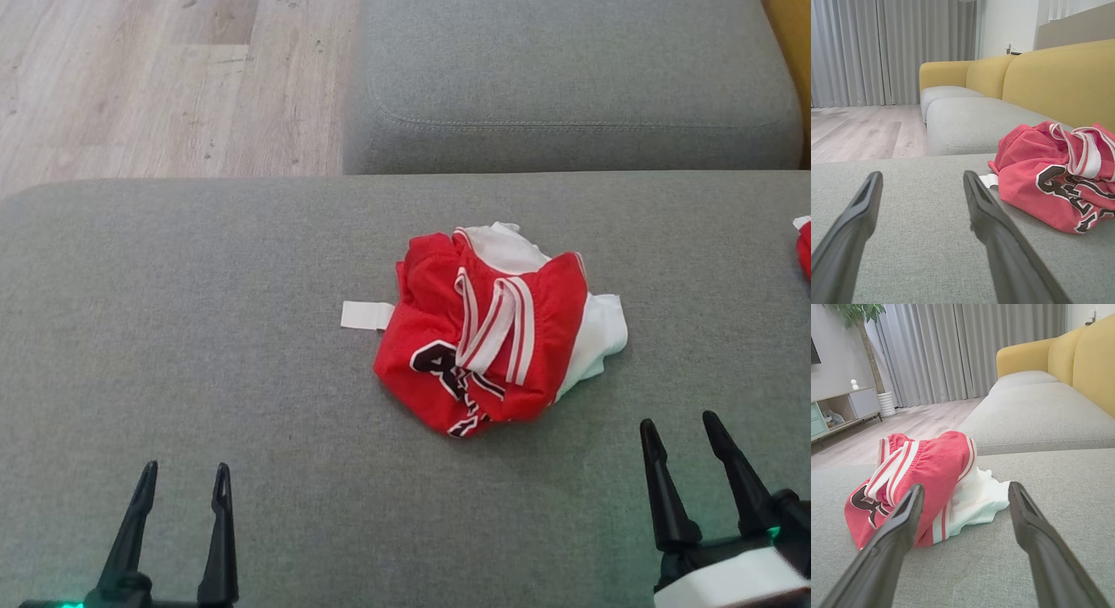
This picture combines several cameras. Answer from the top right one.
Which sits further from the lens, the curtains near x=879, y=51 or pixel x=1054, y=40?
The curtains near x=879, y=51.
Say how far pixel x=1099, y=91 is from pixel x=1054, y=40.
3.3 ft.
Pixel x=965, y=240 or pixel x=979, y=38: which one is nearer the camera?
Pixel x=965, y=240.
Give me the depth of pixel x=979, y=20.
10.9 ft.
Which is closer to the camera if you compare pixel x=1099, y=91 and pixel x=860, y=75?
Pixel x=1099, y=91.
